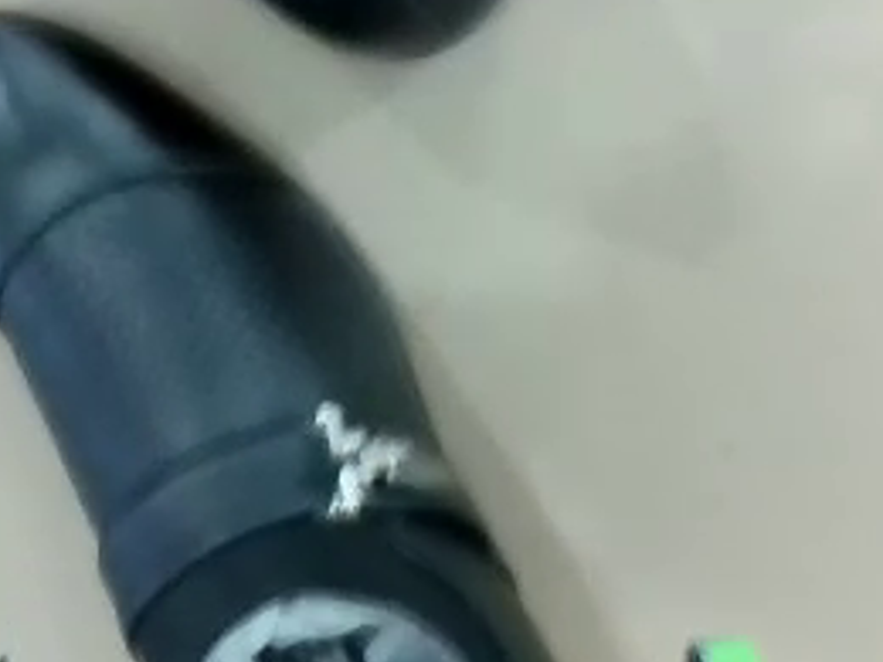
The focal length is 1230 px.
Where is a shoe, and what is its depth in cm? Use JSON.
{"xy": [276, 592], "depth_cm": 24.5}
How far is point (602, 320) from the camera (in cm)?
32.2
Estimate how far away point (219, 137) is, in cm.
31.0
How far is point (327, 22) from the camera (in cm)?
27.1
